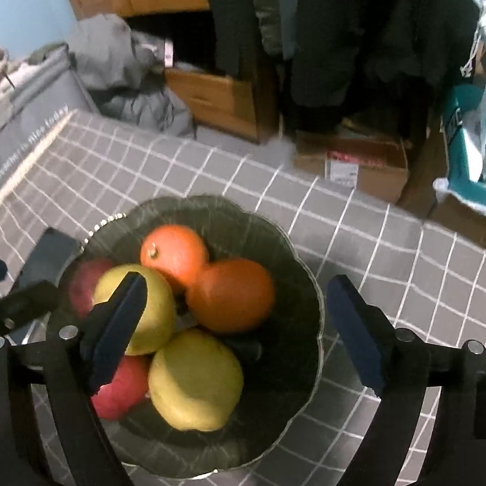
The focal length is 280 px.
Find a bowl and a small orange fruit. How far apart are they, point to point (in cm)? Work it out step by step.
Bowl: pixel (280, 383), depth ~ 16.6 cm
Small orange fruit: pixel (230, 297), depth ~ 18.1 cm
Gap in the image plane ~ 7.4 cm
Depth gap = 18.1 - 16.6 = 1.5 cm
Straight-line distance = sqrt(gap in the image plane**2 + depth gap**2) = sqrt(7.4**2 + 1.5**2) = 7.6 cm
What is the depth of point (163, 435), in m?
0.17
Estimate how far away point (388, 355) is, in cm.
6.1
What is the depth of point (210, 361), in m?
0.16
